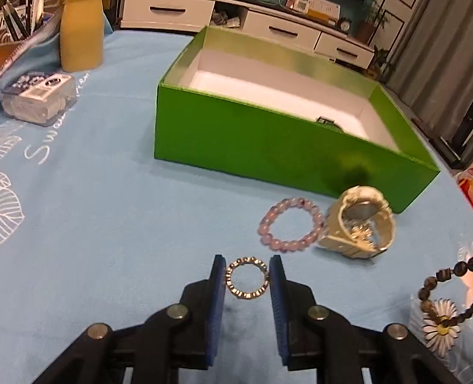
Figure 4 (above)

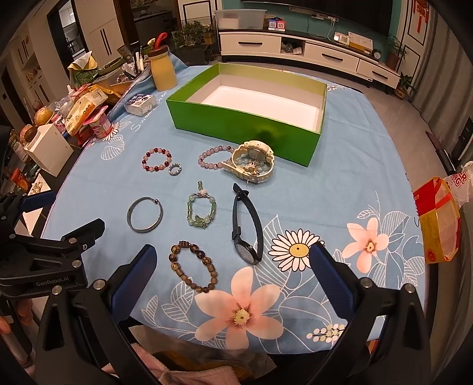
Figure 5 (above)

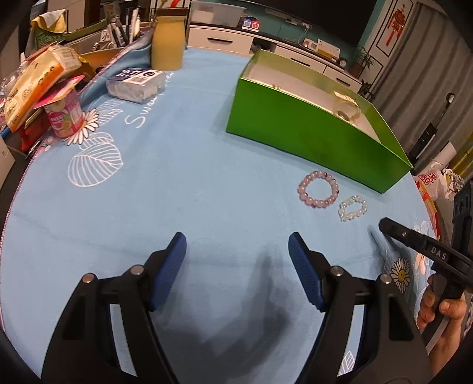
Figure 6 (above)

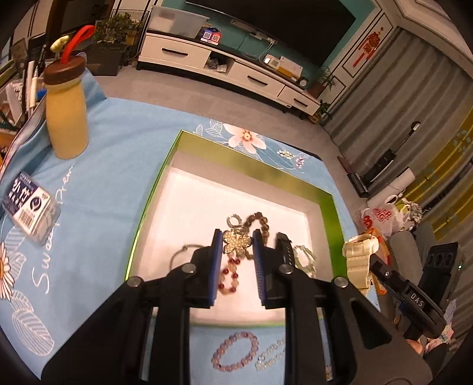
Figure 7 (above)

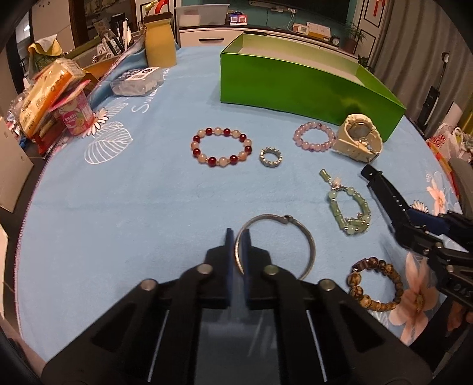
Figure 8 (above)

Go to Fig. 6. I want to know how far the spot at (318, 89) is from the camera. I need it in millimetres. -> ~308 mm.
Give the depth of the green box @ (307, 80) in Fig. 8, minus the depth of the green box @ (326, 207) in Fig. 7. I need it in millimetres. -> -119 mm.
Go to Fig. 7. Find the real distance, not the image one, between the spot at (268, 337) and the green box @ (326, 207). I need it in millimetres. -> ~235 mm.
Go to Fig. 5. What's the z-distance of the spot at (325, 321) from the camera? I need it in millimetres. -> ~164 mm.
